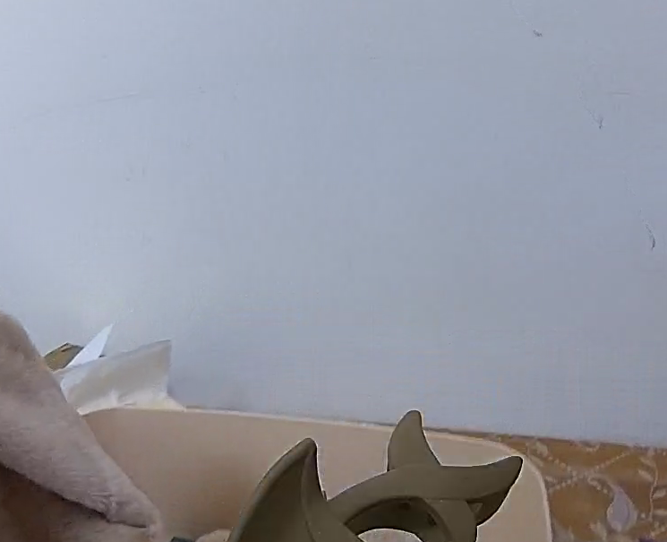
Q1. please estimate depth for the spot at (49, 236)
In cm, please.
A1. 57.0 cm

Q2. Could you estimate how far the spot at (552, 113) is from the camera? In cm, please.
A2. 43.1 cm

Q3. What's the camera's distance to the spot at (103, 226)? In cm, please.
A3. 55.2 cm

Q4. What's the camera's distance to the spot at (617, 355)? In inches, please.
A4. 18.9 in

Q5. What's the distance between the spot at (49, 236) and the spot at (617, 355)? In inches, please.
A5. 18.7 in

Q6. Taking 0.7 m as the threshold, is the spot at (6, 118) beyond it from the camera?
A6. nope

